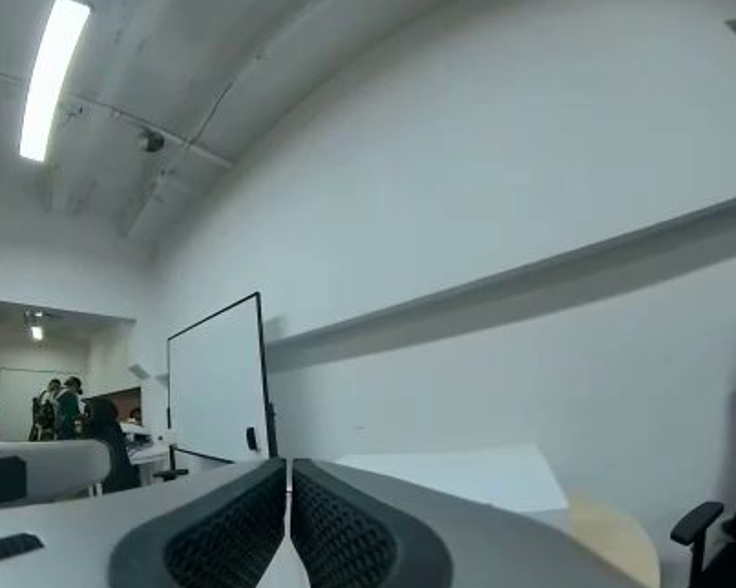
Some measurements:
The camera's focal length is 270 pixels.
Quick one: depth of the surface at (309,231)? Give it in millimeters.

1454 mm.

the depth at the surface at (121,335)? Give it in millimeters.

2528 mm.

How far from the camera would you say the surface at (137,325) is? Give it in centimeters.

229.9 cm.

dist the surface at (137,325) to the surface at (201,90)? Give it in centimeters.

240.2 cm.

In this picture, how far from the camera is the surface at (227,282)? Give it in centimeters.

175.8 cm.

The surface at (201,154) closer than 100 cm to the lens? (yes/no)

No.

